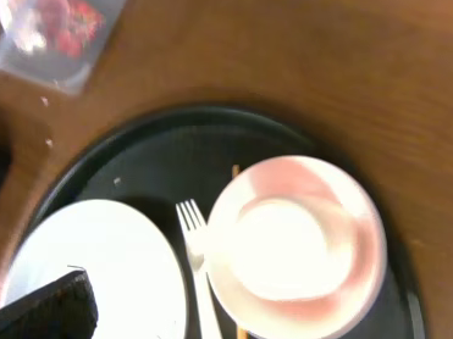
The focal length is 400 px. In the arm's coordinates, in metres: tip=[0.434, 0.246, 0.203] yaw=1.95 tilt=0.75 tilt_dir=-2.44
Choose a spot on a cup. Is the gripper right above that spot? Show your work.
Cup: pixel (294, 231)
Where the gripper would land: (354, 272)
Gap right in the picture ≈ -0.027 m
Gap up in the picture ≈ 0.024 m
Picture right, in the arm's axes = (cos(yaw), sin(yaw)) = (cos(1.95), sin(1.95)) = (-0.370, 0.929)
Picture up, in the arm's axes = (-sin(yaw), cos(yaw)) = (-0.929, -0.370)
Move = gap right × picture right + gap up × picture up = -0.027 × (-0.370, 0.929) + 0.024 × (-0.929, -0.370) = (-0.012, -0.034) m
Goal = tip + move = (0.434, 0.246) + (-0.012, -0.034) = (0.422, 0.212) m
Length of the move = √((-0.012)² + (-0.034)²) = 0.036 m
Lined up (within 0.02 m)? 0.036 ≥ 0.02, so no
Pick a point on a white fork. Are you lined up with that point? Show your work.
White fork: pixel (191, 217)
Where the gripper would land: (354, 272)
Gap right in the picture ≈ -0.140 m
Gap up in the picture ≈ 0.042 m
Picture right, in the arm's axes = (cos(yaw), sin(yaw)) = (cos(1.95), sin(1.95)) = (-0.370, 0.929)
Picture up, in the arm's axes = (-sin(yaw), cos(yaw)) = (-0.929, -0.370)
Move = gap right × picture right + gap up × picture up = -0.140 × (-0.370, 0.929) + 0.042 × (-0.929, -0.370) = (0.013, -0.146) m
Goal = tip + move = (0.434, 0.246) + (0.013, -0.146) = (0.447, 0.100) m
Length of the move = √(0.013² + (-0.146)²) = 0.147 m
Lined up (within 0.02 m)? 0.147 ≥ 0.02, so no
